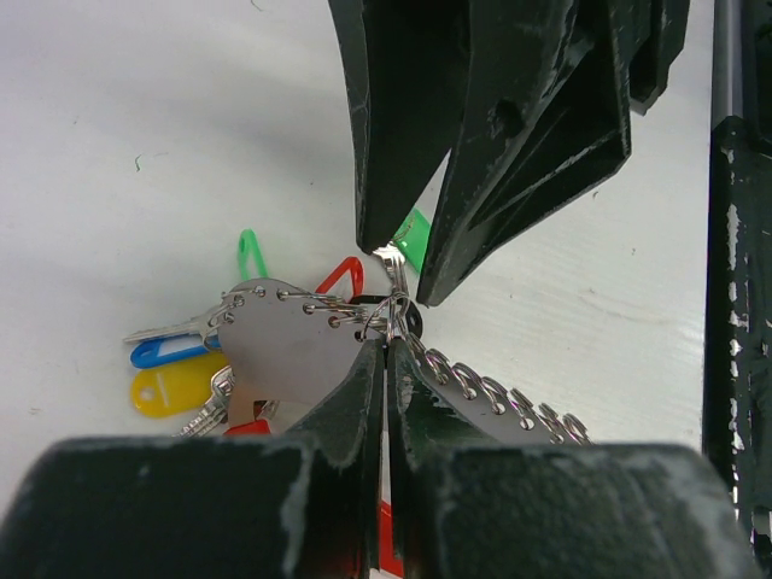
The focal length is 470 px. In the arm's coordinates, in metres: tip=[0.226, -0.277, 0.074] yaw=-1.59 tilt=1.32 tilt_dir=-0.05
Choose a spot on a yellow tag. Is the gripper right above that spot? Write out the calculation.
Yellow tag: at (177, 386)
Where the gripper would land: (372, 394)
Offset right in the image ≈ -0.082 m
Offset up in the image ≈ 0.001 m
Image right, in the arm's axes = (cos(yaw), sin(yaw)) = (cos(-1.59), sin(-1.59)) = (-0.019, -1.000)
Image up, in the arm's axes = (-sin(yaw), cos(yaw)) = (1.000, -0.019)
Move = offset right · image right + offset up · image up = -0.082 · (-0.019, -1.000) + 0.001 · (1.000, -0.019) = (0.003, 0.082) m
New position = tip + move = (0.226, -0.277) + (0.003, 0.082) = (0.229, -0.195) m
Distance to move = √(0.003² + 0.082²) = 0.082 m
Lined up (within 0.02 m)? 0.082 ≥ 0.02, so no
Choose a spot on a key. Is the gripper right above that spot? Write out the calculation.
Key: at (212, 413)
Where the gripper would land: (372, 394)
Offset right in the image ≈ -0.066 m
Offset up in the image ≈ -0.009 m
Image right, in the arm's axes = (cos(yaw), sin(yaw)) = (cos(-1.59), sin(-1.59)) = (-0.019, -1.000)
Image up, in the arm's axes = (-sin(yaw), cos(yaw)) = (1.000, -0.019)
Move = offset right · image right + offset up · image up = -0.066 · (-0.019, -1.000) + (-0.009) · (1.000, -0.019) = (-0.008, 0.066) m
New position = tip + move = (0.226, -0.277) + (-0.008, 0.066) = (0.218, -0.211) m
Distance to move = √((-0.008)² + 0.066²) = 0.066 m
Lined up (within 0.02 m)? 0.066 ≥ 0.02, so no
